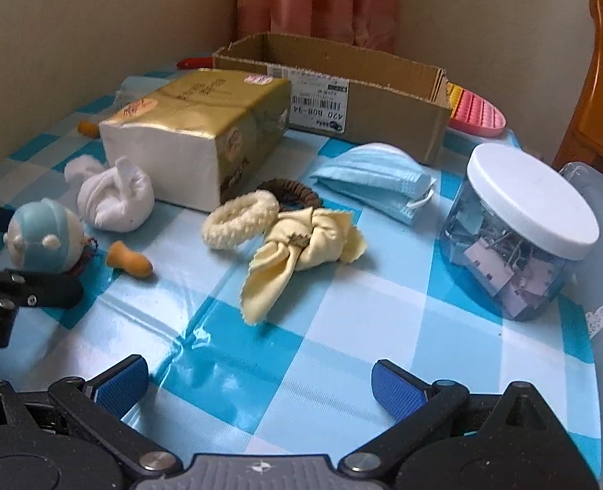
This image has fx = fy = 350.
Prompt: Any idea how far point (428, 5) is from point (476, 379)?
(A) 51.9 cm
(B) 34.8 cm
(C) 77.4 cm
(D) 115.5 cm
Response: D

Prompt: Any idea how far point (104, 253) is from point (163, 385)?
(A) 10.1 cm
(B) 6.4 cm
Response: A

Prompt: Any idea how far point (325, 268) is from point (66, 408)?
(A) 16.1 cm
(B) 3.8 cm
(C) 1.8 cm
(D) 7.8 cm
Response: A

